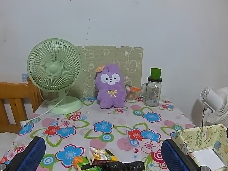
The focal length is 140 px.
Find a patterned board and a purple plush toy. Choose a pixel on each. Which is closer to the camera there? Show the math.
Patterned board: at (123, 60), depth ~ 72.8 cm
Purple plush toy: at (110, 87), depth ~ 64.9 cm
Depths: 64.9 < 72.8
Answer: purple plush toy
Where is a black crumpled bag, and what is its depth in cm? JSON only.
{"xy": [123, 167], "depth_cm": 28.9}
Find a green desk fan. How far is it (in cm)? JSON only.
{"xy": [55, 78], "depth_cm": 50.6}
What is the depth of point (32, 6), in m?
0.57
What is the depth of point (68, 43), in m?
0.48
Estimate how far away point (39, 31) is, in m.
0.63
